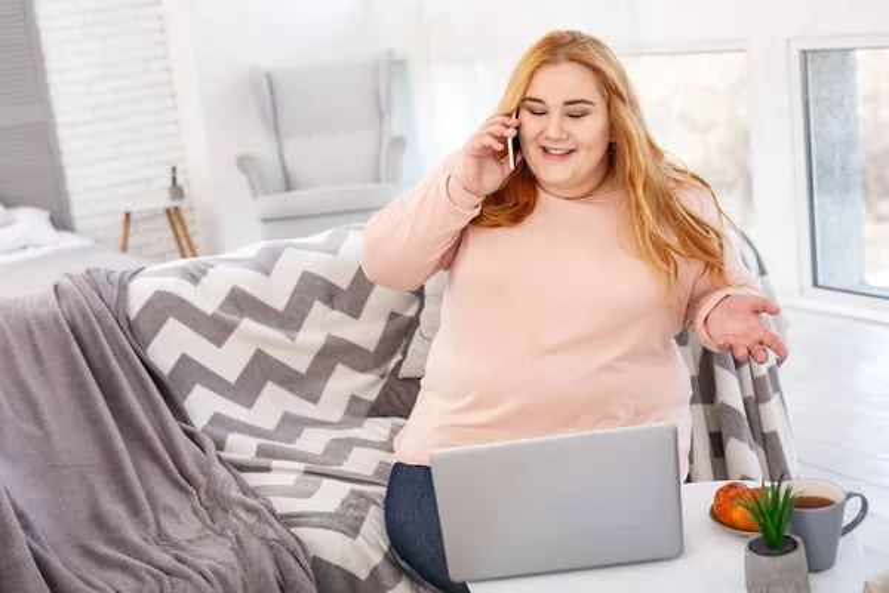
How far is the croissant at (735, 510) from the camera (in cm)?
159.4
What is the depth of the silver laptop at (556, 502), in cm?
154.8
